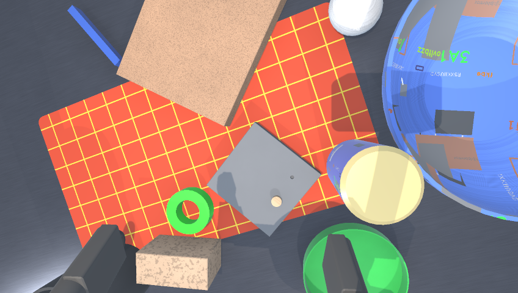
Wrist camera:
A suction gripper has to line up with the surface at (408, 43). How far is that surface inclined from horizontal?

46°

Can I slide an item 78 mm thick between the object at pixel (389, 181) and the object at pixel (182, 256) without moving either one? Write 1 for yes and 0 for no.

1

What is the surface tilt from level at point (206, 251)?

90°

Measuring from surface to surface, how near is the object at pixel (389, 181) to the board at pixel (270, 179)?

8 mm

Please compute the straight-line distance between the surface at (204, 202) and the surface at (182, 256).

67 mm

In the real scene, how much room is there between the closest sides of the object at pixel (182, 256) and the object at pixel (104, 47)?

235 mm

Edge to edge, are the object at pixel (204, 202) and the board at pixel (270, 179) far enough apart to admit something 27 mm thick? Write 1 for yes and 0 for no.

0

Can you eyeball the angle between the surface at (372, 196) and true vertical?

90°

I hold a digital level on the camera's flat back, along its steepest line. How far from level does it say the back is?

9°

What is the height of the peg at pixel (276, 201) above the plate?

6 mm

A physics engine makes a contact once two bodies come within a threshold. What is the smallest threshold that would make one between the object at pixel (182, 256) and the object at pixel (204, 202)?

11 mm

